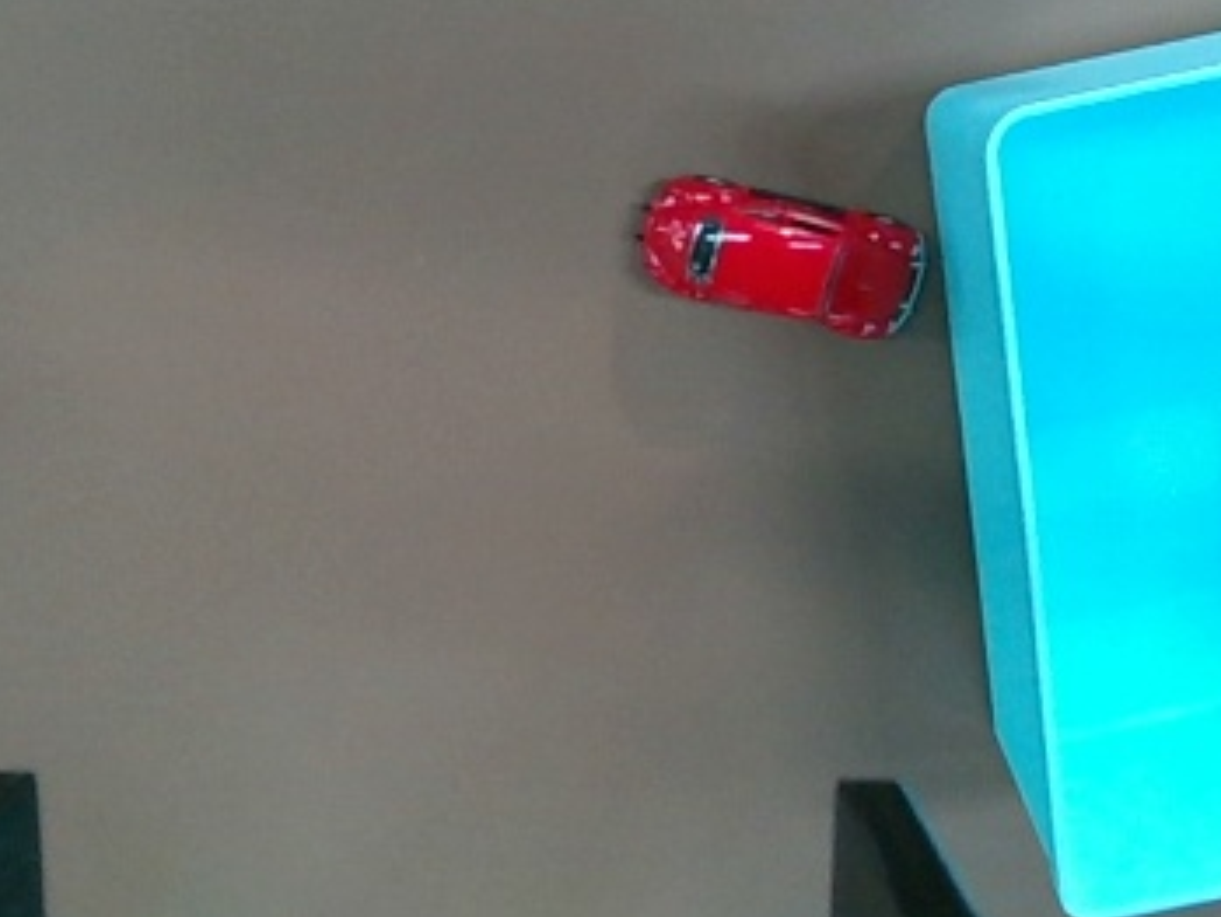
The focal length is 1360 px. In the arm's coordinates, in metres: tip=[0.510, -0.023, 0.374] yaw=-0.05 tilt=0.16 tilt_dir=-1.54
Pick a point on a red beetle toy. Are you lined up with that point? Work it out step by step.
Red beetle toy: pixel (785, 260)
Going straight down, the gripper lands at: (487, 202)
Gap right in the picture ≈ 0.111 m
Gap up in the picture ≈ -0.018 m
Picture right, in the arm's axes = (cos(yaw), sin(yaw)) = (cos(-0.05), sin(-0.05)) = (0.999, -0.050)
Picture up, in the arm's axes = (-sin(yaw), cos(yaw)) = (0.050, 0.999)
Move = gap right × picture right + gap up × picture up = 0.111 × (0.999, -0.050) + (-0.018) × (0.050, 0.999) = (0.110, -0.024) m
New position = tip + move = (0.510, -0.023) + (0.110, -0.024) = (0.620, -0.047) m
Distance to move = √(0.110² + (-0.024)²) = 0.113 m
Lined up (within 0.02 m)? 0.113 ≥ 0.02, so no
